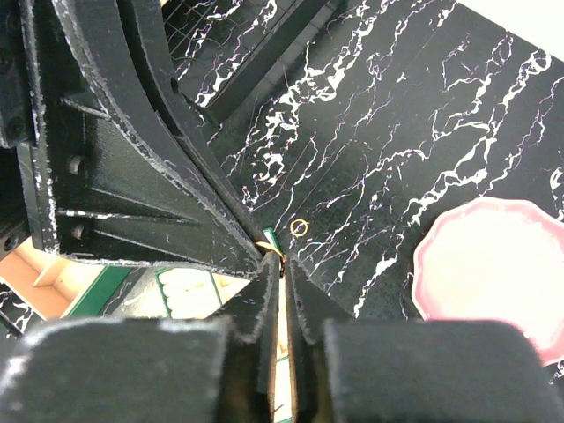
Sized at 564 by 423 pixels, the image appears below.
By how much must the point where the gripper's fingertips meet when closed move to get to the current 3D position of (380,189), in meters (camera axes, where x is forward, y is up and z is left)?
(0.285, 0.052, -0.121)

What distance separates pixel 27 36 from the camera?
0.085 m

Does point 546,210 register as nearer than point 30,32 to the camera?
No

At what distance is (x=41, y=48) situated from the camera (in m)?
0.087

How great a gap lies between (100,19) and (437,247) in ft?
1.321

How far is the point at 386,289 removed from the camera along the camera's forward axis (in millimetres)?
418

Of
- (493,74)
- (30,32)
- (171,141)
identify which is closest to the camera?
(30,32)

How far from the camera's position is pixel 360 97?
1.480 ft

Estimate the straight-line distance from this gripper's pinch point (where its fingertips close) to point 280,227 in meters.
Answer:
0.290

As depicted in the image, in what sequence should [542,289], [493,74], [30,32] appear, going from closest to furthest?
[30,32] < [542,289] < [493,74]

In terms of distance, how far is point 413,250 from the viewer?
42.1cm

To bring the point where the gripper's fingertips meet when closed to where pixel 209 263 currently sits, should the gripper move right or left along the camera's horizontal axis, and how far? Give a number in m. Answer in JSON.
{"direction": "left", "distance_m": 0.030}

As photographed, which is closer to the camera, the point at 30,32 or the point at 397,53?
the point at 30,32

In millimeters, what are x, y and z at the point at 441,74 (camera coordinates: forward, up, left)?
(445, 183, -203)

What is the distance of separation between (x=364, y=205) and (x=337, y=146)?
3.29 inches

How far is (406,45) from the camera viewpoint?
0.454 meters

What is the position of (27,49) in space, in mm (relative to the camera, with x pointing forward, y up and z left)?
(87, 42, 65)

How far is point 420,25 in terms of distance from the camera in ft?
1.496

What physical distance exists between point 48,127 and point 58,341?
0.293ft

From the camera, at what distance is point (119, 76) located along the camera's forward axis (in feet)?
0.320

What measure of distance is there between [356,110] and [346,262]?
0.645ft

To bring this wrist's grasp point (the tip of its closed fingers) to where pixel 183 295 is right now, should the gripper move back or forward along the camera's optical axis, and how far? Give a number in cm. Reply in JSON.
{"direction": "forward", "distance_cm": 27.2}

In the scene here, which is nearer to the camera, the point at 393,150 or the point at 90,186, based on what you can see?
the point at 90,186

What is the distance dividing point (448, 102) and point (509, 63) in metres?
0.093

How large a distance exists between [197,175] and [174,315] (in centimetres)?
34.1

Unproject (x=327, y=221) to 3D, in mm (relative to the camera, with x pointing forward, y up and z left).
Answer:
(435, -8, -53)

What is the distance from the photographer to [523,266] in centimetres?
39.7
